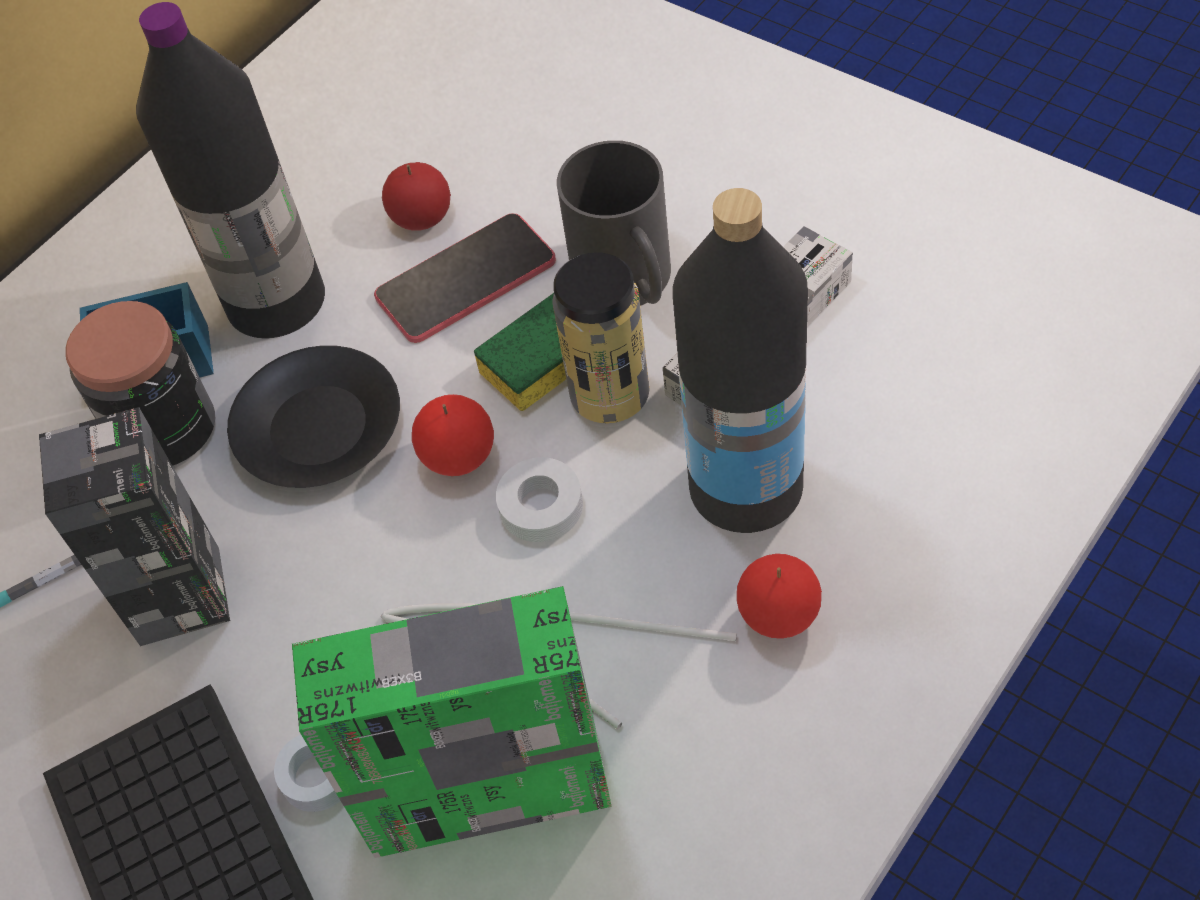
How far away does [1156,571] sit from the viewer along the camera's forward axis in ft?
6.23

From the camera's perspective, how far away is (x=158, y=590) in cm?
113.4

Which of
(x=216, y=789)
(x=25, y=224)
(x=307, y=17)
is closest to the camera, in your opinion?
(x=216, y=789)

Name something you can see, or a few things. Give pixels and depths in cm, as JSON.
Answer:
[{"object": "sponge", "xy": [524, 357], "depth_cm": 126.9}, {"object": "bottle", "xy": [742, 369], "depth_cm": 102.5}]

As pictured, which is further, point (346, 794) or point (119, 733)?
point (119, 733)

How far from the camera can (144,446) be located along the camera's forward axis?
41.61 inches

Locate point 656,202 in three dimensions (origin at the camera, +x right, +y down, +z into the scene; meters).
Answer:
(0.045, -0.196, 1.250)

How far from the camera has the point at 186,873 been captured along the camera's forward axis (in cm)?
106.4

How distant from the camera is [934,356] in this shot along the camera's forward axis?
1.27m

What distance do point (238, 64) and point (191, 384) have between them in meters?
0.47

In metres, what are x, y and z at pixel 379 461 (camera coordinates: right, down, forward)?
(-0.176, 0.009, 1.262)

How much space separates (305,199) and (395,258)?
119 millimetres

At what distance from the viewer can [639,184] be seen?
4.304 ft

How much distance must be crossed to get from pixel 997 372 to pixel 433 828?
568 mm

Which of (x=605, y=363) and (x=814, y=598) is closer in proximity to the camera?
(x=814, y=598)

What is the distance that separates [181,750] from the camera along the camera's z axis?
1115 mm

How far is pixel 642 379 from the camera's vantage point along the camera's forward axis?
4.057 feet

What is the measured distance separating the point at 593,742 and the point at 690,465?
25.6 cm
